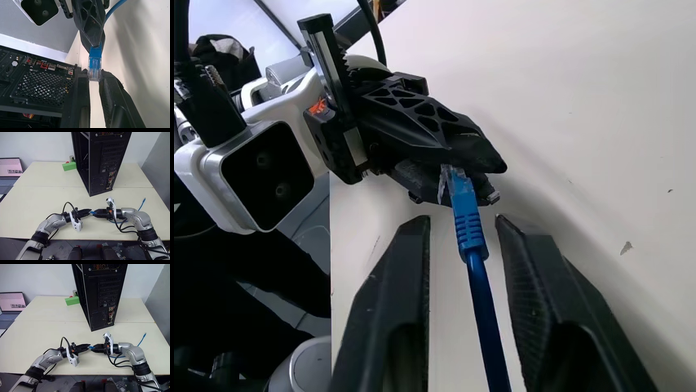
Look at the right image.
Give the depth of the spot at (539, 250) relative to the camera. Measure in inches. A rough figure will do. Approx. 3 inches
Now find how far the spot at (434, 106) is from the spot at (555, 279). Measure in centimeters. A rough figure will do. Approx. 9 centimeters
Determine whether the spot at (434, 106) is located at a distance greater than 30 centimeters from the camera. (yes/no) No
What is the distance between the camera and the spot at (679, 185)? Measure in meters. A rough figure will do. Approx. 0.14 meters
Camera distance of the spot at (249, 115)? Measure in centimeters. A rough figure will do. Approx. 16 centimeters
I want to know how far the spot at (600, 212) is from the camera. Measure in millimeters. Approx. 151 millimeters
